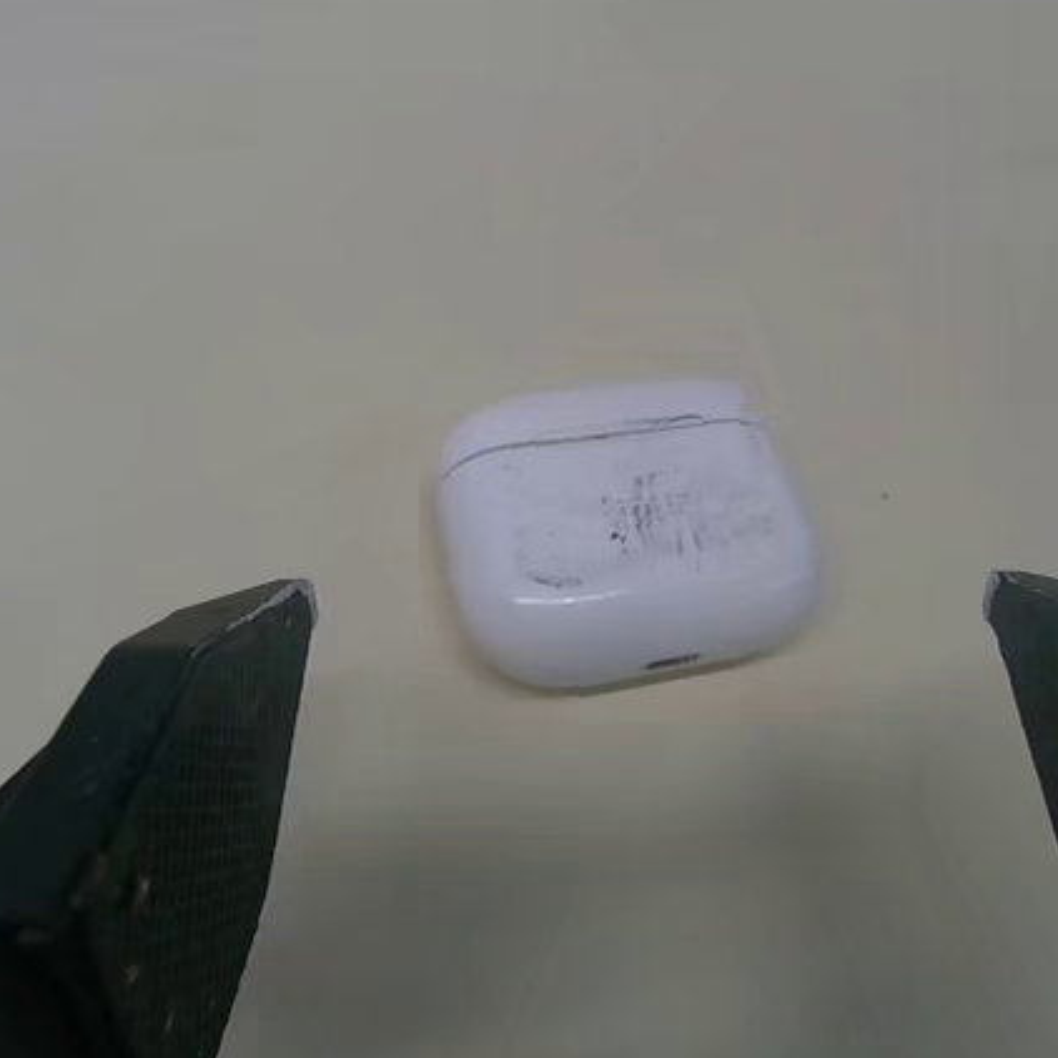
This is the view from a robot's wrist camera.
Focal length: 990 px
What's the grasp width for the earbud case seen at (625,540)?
Approximately 4.7 centimeters.
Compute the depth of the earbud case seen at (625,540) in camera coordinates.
Approximately 12.3 centimeters.
